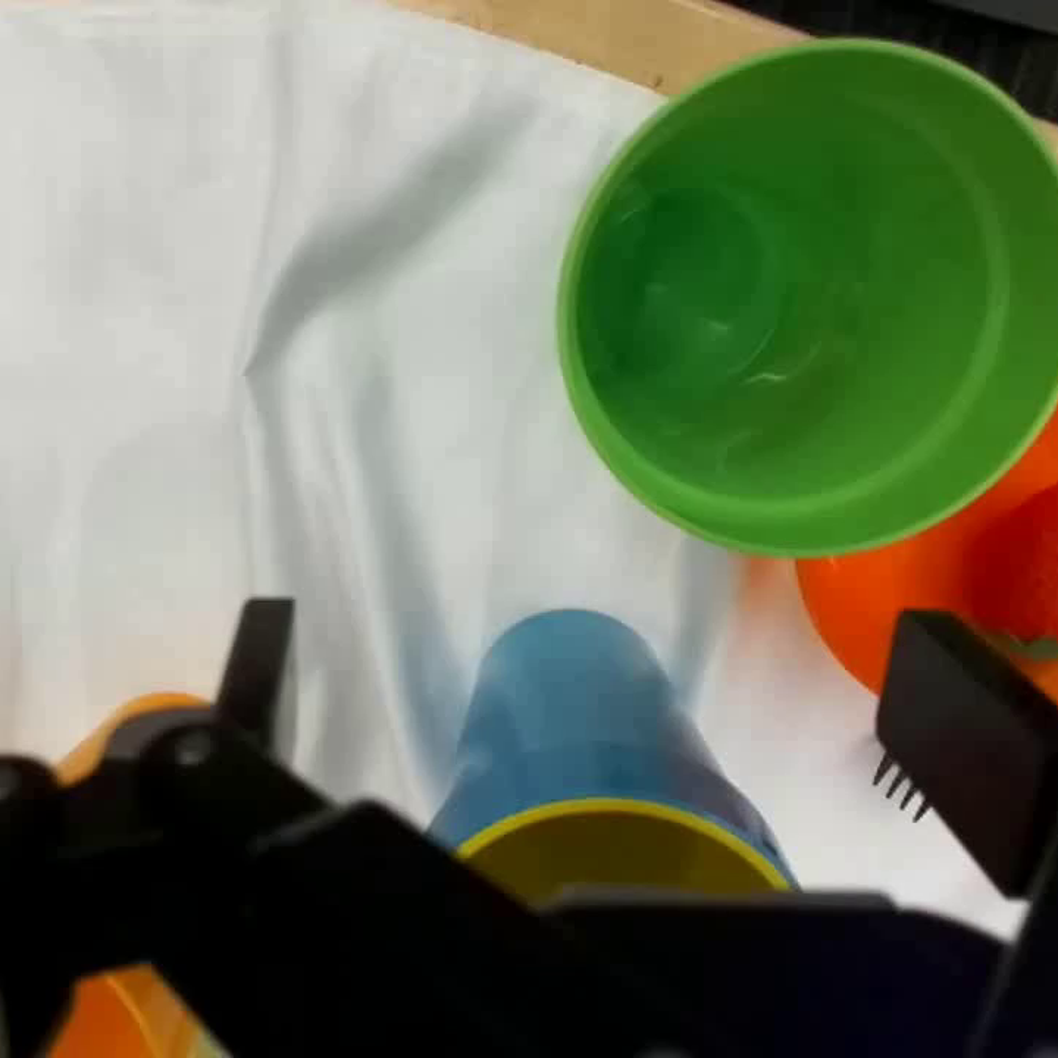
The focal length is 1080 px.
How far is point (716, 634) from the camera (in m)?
0.352
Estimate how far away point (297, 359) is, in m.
0.342
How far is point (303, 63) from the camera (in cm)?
32.0
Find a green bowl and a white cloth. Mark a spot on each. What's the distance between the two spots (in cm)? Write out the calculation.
Green bowl: pixel (819, 325), depth ~ 30.2 cm
White cloth: pixel (238, 193), depth ~ 33.4 cm
Offset in the image plane ~ 17.4 cm
Depth offset = 33.4 - 30.2 = 3.2 cm
Straight-line distance = sqrt(offset in the image plane**2 + depth offset**2) = sqrt(17.4**2 + 3.2**2) = 17.7 cm
